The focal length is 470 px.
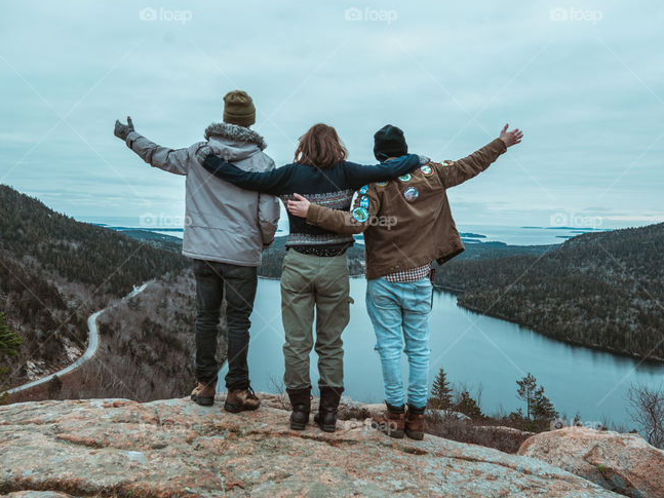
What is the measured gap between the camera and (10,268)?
1681 inches

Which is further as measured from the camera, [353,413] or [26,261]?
[26,261]

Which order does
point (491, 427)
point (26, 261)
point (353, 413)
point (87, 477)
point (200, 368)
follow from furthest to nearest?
1. point (26, 261)
2. point (491, 427)
3. point (353, 413)
4. point (200, 368)
5. point (87, 477)

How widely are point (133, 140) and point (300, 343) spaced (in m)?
2.29

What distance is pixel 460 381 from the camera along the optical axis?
46917 mm

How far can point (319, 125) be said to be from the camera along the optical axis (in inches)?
156

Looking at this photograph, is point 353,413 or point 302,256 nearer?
point 302,256

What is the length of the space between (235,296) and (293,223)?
84cm

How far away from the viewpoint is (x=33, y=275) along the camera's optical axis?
44.5 metres

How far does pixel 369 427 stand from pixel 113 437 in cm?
224

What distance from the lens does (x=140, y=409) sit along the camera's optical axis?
440 cm

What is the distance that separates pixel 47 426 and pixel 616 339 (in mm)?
87177

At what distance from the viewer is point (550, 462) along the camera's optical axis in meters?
5.08

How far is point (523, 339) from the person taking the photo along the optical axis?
75.2m

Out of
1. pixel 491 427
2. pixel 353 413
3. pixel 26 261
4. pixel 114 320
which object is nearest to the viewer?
pixel 353 413

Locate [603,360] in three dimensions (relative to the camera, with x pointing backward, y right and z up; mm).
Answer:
(-65051, 38634, -15829)

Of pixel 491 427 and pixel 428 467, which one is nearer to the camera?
pixel 428 467

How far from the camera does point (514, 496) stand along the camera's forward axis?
3.54 meters

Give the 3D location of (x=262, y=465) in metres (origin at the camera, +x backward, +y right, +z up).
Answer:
(-3.49, -0.51, -1.59)

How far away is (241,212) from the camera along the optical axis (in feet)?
13.7

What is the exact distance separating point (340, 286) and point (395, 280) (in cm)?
51

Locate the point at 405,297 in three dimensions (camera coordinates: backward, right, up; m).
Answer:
(-4.06, 0.65, -0.42)

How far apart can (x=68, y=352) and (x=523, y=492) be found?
36.6m
